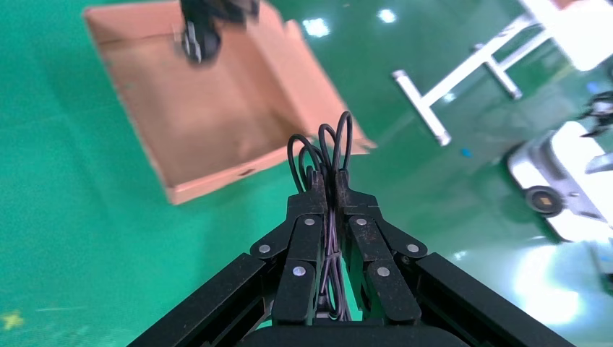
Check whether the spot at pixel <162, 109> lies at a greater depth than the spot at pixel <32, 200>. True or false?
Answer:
True
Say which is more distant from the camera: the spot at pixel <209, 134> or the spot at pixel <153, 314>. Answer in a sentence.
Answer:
Measured from the camera, the farther of the spot at pixel <209, 134> and the spot at pixel <153, 314> is the spot at pixel <209, 134>.
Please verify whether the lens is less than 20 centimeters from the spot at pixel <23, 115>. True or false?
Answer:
False
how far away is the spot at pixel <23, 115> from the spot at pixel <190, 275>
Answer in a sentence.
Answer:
A string stretched from the spot at pixel <190, 275> to the spot at pixel <23, 115> would measure 24.8 centimeters.
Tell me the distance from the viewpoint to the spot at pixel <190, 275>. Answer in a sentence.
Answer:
In this image, the depth of the spot at pixel <190, 275> is roughly 33.9 centimeters.
